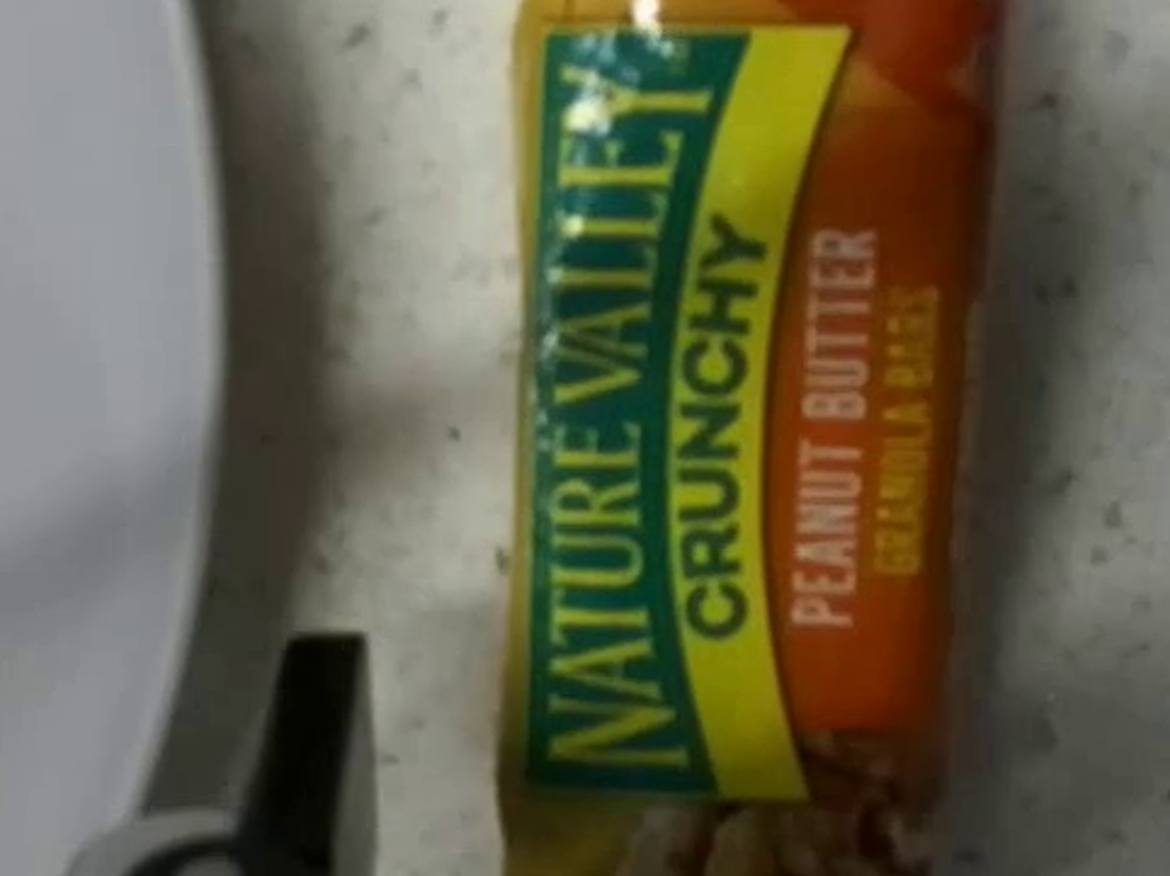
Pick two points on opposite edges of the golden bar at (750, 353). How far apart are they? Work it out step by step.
True size ≈ 3.8 cm
Edge pixels: (522, 342), (970, 364)
Size in pixels = √((970 - 522)² + (364 - 342)²) = 449 px
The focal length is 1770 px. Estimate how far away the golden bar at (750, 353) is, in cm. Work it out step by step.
Distance from the camera = focal length · true size / size in pixels = 1770 · 3.8 / 449 = 15.0 cm
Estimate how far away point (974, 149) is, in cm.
14.5
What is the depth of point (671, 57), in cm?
14.4
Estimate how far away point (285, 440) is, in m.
0.176
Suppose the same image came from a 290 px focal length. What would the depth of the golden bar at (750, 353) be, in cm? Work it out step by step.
Distance from the camera = focal length · true size / size in pixels = 290 · 3.8 / 449 = 2.5 cm
